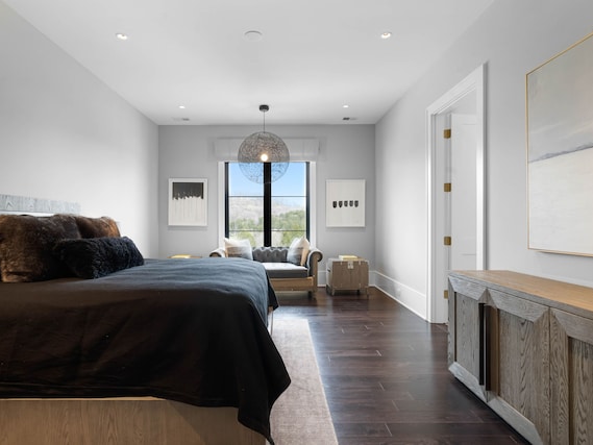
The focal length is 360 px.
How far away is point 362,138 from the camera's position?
6.20m

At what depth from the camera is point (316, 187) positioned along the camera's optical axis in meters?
6.16

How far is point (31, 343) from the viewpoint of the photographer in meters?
1.58

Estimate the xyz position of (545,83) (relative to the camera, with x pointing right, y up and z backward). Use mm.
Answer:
(1476, 823, -2172)

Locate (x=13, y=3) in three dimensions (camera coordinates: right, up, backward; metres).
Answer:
(-2.14, 1.65, -2.61)

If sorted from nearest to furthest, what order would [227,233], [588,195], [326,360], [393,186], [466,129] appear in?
1. [588,195]
2. [326,360]
3. [466,129]
4. [393,186]
5. [227,233]

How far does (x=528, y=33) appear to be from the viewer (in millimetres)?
2368

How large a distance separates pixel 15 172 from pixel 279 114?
142 inches

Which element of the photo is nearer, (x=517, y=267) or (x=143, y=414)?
(x=143, y=414)

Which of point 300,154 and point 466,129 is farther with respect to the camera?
point 300,154

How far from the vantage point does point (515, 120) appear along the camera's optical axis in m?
2.50

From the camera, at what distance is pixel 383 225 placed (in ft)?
19.0

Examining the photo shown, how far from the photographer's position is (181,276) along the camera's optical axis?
2091 millimetres

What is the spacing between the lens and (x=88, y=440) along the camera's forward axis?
5.29 ft

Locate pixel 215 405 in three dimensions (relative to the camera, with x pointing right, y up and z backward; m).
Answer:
(-0.36, -0.81, -1.57)

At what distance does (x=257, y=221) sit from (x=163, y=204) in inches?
64.8

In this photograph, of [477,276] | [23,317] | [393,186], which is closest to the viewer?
[23,317]

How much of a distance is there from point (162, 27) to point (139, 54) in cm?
62

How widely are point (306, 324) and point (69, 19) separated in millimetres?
3530

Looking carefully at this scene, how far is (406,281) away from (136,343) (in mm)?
3830

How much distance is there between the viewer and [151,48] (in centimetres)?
334

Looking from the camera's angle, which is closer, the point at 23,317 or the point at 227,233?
the point at 23,317

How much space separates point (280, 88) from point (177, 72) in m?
1.24
